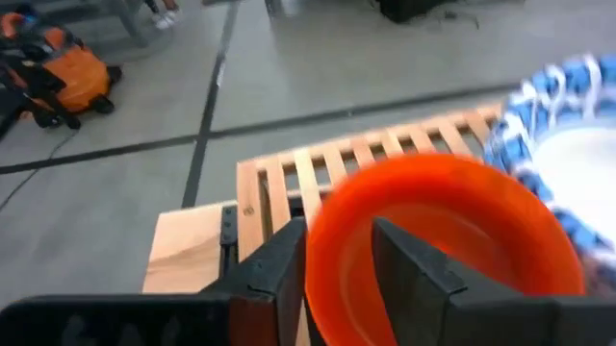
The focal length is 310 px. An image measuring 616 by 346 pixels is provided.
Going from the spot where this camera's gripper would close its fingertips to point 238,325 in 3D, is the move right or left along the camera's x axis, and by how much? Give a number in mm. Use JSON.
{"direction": "left", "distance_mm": 19}

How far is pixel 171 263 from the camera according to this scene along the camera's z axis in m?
0.441

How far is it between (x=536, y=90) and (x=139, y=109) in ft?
7.996

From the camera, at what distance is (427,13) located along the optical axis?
231.3 centimetres

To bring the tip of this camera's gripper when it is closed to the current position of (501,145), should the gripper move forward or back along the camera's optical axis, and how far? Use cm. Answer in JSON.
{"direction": "forward", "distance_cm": 8.9}

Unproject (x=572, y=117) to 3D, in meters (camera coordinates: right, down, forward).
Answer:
(0.193, -0.043, 0.227)

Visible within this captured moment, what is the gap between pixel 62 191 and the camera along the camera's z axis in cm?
176.7

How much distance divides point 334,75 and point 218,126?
32.46 inches

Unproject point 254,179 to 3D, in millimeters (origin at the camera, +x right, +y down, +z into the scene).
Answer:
(-51, 3, 282)

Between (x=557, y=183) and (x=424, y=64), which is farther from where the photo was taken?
(x=424, y=64)

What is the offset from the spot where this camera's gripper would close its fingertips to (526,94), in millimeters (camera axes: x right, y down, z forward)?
(140, -76, 106)

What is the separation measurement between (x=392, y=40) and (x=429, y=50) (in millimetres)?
280

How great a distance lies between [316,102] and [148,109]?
119.2cm

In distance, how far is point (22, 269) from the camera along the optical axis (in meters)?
1.467

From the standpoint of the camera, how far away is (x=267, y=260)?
0.072m

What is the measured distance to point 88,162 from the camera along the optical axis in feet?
6.194

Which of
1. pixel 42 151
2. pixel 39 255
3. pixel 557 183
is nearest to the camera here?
pixel 557 183

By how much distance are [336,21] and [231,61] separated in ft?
2.920

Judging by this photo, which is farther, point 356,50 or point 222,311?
point 356,50

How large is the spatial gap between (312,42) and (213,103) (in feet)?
2.895

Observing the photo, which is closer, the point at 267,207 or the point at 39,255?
the point at 267,207

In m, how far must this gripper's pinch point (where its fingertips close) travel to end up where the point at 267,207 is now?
0.168

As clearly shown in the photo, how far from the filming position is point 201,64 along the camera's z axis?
2.435 m

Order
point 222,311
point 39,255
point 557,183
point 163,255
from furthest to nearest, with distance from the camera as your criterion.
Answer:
point 39,255 → point 163,255 → point 557,183 → point 222,311

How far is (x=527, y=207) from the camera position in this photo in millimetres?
151

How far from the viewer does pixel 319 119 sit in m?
1.819

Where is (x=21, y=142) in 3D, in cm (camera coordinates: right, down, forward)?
(-202.7, -23.6, 216.2)
